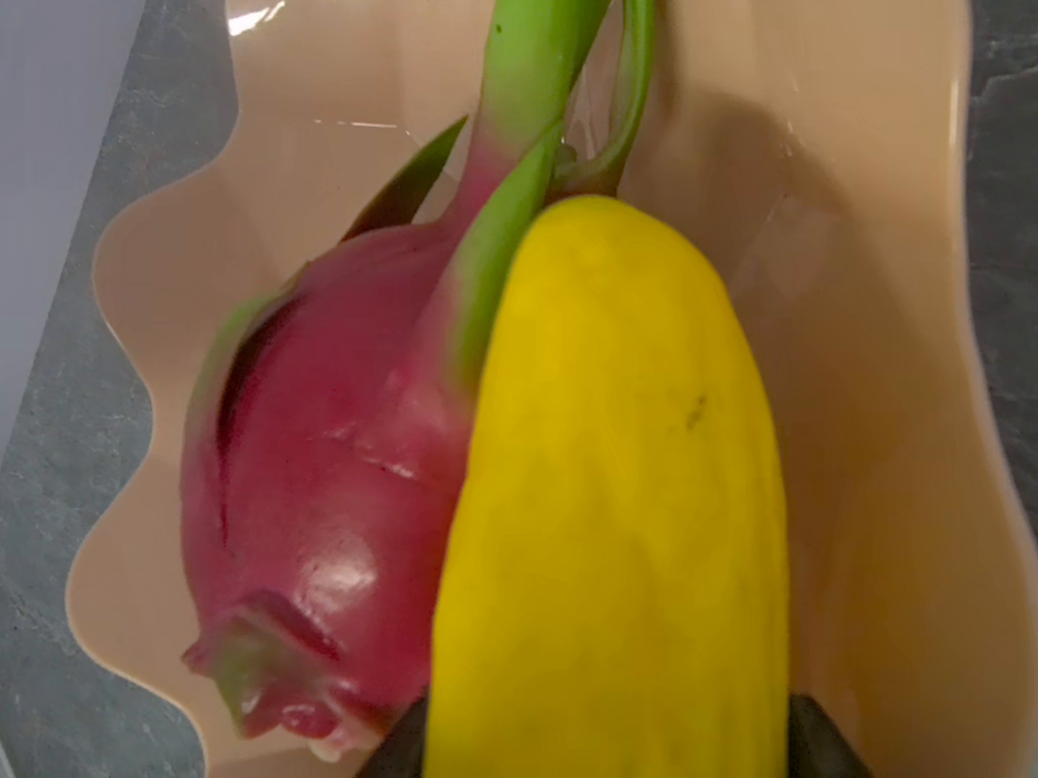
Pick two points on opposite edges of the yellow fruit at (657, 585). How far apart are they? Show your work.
Physical size ~ 4.4 cm
Edge pixels: (442, 585), (787, 585)
Size in the image = 787 - 442 = 345 px
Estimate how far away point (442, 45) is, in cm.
18.7
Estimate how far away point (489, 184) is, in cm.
12.9
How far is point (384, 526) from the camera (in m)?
0.116
